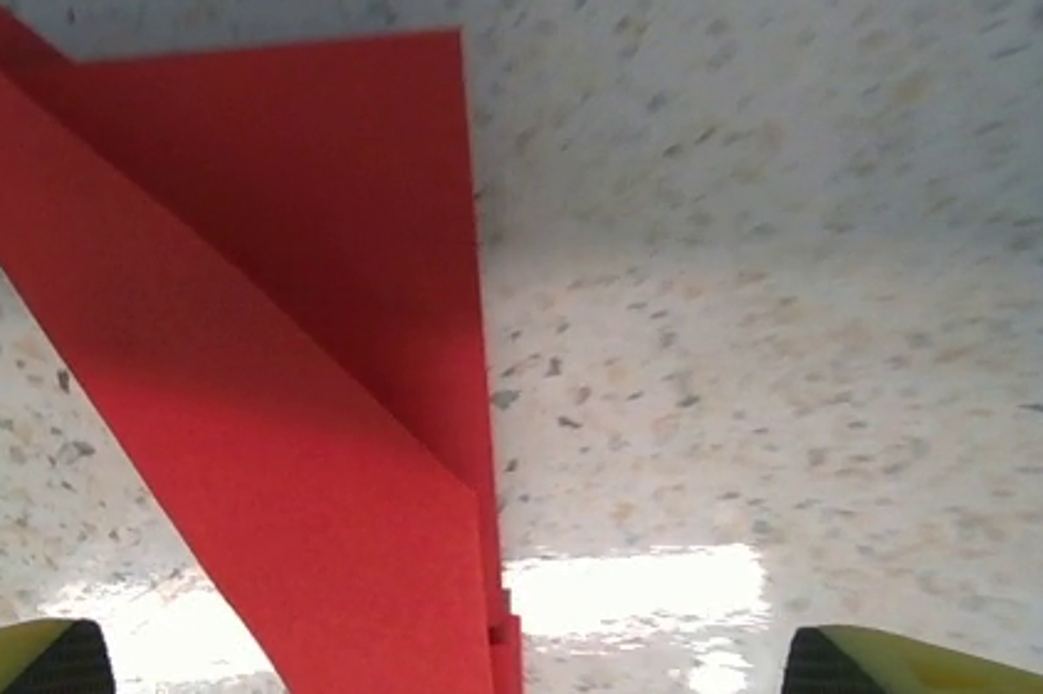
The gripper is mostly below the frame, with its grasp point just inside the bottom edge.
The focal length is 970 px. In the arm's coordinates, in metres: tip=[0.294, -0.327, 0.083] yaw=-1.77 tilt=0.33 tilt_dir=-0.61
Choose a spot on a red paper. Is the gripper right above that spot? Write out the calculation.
Red paper: pixel (231, 233)
Going straight down, the gripper lands at: (400, 491)
Offset right in the picture ≈ -0.024 m
Offset up in the picture ≈ 0.038 m
Picture right, in the arm's axes = (cos(yaw), sin(yaw)) = (cos(-1.77), sin(-1.77)) = (-0.198, -0.980)
Picture up, in the arm's axes = (-sin(yaw), cos(yaw)) = (0.980, -0.198)
Move = offset right × picture right + offset up × picture up = -0.024 × (-0.198, -0.980) + 0.038 × (0.980, -0.198) = (0.042, 0.016) m
Target = tip + move = (0.294, -0.327) + (0.042, 0.016) = (0.336, -0.311) m
Length of the move = √(0.042² + 0.016²) = 0.045 m
Lined up (within 0.02 m)? 0.045 ≥ 0.02, so no
